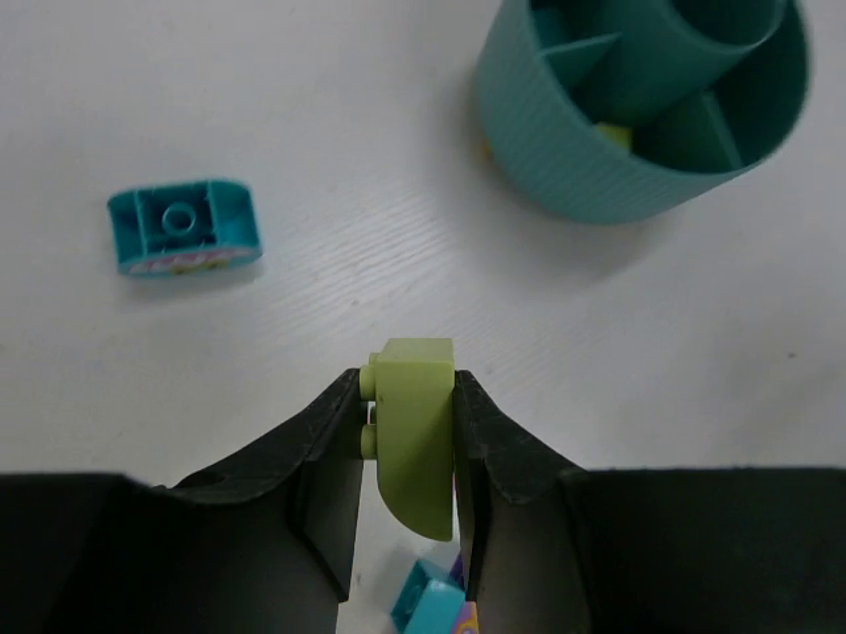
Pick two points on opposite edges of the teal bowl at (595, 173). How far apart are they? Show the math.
Real size ~ 15.4 cm
Opposite edges: (479, 112), (801, 112)
Size in the image = 801 - 479 = 322 px
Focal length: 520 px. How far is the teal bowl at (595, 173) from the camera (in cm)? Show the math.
Depth = focal length * real size / size in the image = 520 * 15.4 / 322 = 24.9 cm
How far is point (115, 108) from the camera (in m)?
0.26
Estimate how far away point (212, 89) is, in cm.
27.4
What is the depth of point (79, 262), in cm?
24.8
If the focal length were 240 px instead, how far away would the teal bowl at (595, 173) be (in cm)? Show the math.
Depth = focal length * real size / size in the image = 240 * 15.4 / 322 = 11.5 cm
